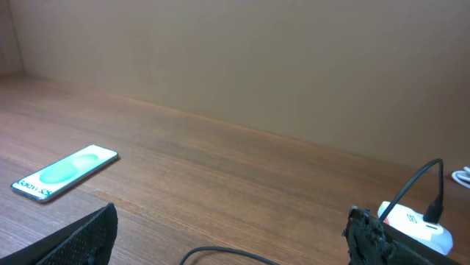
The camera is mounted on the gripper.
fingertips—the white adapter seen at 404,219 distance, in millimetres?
I'd put it at 315 mm.
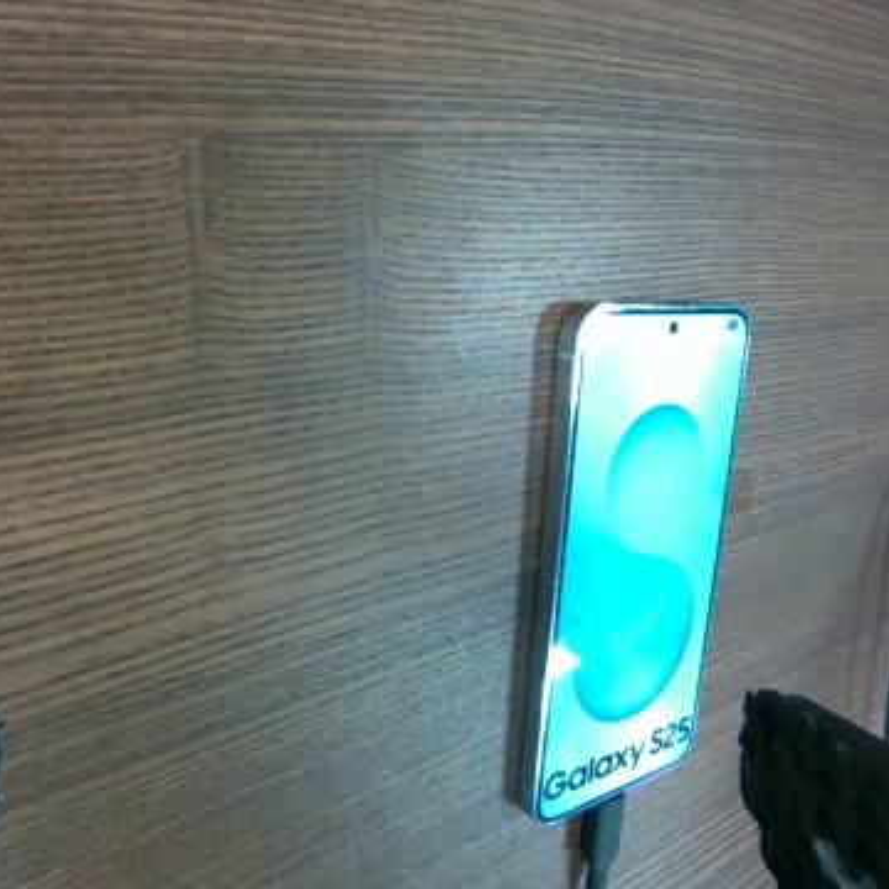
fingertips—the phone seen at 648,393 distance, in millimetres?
I'd put it at 140 mm.
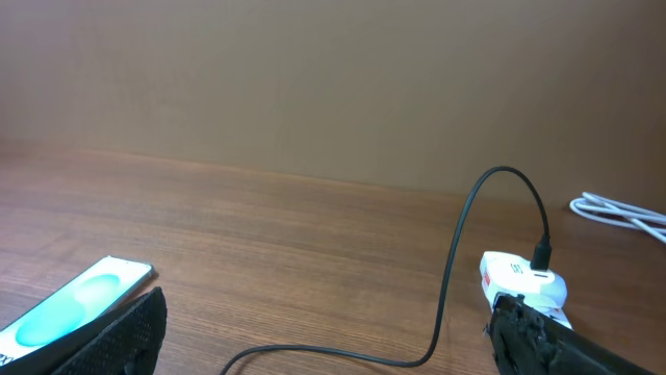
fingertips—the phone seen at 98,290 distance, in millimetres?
I'd put it at 343 mm.
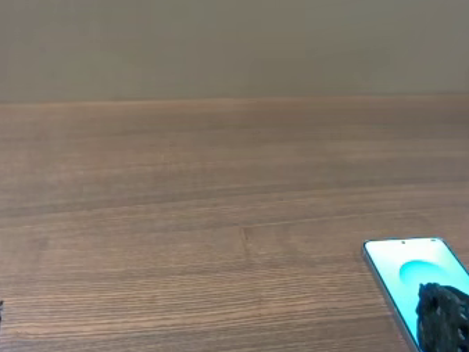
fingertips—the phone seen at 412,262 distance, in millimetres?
I'd put it at 296 mm.
